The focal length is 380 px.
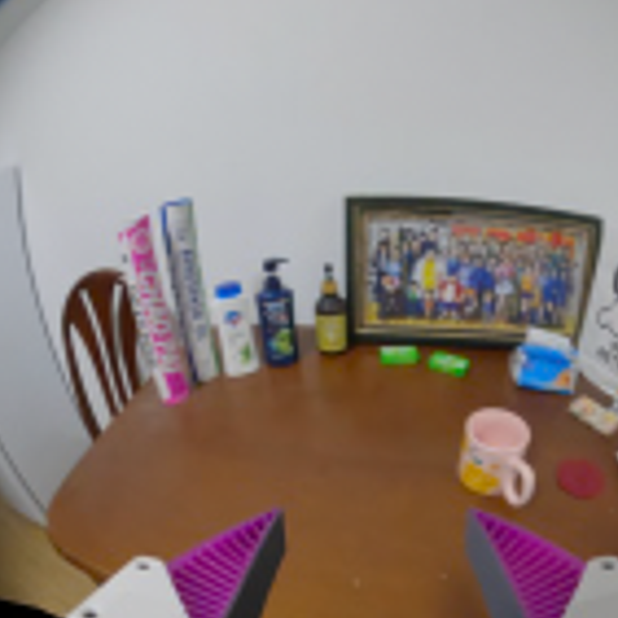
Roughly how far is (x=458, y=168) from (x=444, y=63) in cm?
27.9

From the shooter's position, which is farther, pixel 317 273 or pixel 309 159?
pixel 317 273

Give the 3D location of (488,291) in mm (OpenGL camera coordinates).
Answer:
(416, 51, -830)

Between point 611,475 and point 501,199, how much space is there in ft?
2.160

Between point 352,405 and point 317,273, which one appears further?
point 317,273

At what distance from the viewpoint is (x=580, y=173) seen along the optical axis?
72.5cm

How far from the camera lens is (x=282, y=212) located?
3.134ft

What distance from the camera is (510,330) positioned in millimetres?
836

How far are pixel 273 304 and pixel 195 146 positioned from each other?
20.52 inches

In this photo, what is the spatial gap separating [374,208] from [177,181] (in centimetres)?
55.5

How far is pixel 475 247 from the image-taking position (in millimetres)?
817

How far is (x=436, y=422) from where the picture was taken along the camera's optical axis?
0.640 m

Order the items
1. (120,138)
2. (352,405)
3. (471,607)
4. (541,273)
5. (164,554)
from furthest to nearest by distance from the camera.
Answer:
(120,138) → (541,273) → (352,405) → (164,554) → (471,607)

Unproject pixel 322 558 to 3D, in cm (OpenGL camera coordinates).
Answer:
(0.5, -31.6, -41.7)

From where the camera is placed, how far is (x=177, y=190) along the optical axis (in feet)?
3.284

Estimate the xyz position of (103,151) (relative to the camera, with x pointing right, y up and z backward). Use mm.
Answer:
(-678, 525, -1005)

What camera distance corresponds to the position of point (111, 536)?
0.465 meters

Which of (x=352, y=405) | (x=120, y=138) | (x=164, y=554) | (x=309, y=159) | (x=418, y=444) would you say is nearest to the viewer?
(x=164, y=554)

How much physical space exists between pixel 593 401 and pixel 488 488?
1.220 ft

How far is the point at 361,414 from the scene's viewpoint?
0.691m

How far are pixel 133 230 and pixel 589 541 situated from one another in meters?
0.903

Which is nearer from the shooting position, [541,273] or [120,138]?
[541,273]

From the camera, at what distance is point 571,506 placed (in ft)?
1.346
